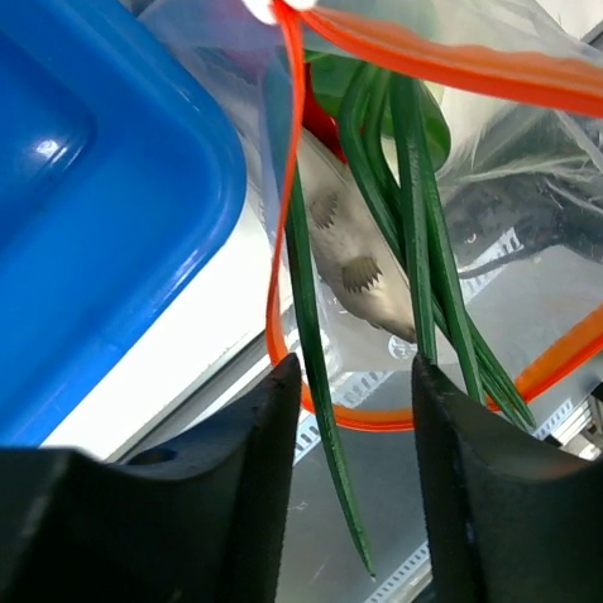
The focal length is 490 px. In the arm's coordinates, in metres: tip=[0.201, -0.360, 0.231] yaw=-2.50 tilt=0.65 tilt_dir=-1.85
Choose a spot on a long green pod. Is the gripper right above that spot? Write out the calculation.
Long green pod: pixel (310, 312)
Spot straight below the gripper: (175, 184)
Offset right in the image ≈ -0.011 m, after correcting for the viewing angle (in raw pixels, the point is right of the landing spot)
Offset up in the image ≈ 0.017 m, after correcting for the viewing angle (in raw pixels, the point is below the landing spot)
Image right, in the arm's axes = (cos(yaw), sin(yaw)) = (cos(-2.50), sin(-2.50)) = (-0.801, -0.598)
Image up, in the arm's axes = (-sin(yaw), cos(yaw)) = (0.598, -0.801)
Move = offset right × image right + offset up × image up = -0.011 × (-0.801, -0.598) + 0.017 × (0.598, -0.801) = (0.019, -0.007) m
Target = tip + move = (0.201, -0.360) + (0.019, -0.007) = (0.220, -0.367) m
Length of the move = √(0.019² + (-0.007)²) = 0.02025 m
Lined up (within 0.02 m)? 0.02025 ≥ 0.02, so no
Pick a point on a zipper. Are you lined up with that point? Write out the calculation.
Zipper: pixel (508, 76)
Spot straight below the gripper: (175, 184)
Offset right in the image ≈ 0.014 m
Offset up in the image ≈ 0.079 m
Image right, in the arm's axes = (cos(yaw), sin(yaw)) = (cos(-2.50), sin(-2.50)) = (-0.801, -0.598)
Image up, in the arm's axes = (-sin(yaw), cos(yaw)) = (0.598, -0.801)
Move = offset right × image right + offset up × image up = 0.014 × (-0.801, -0.598) + 0.079 × (0.598, -0.801) = (0.036, -0.072) m
Target = tip + move = (0.201, -0.360) + (0.036, -0.072) = (0.237, -0.432) m
Length of the move = √(0.036² + (-0.072)²) = 0.080 m
Lined up (within 0.02 m)? 0.080 ≥ 0.02, so no
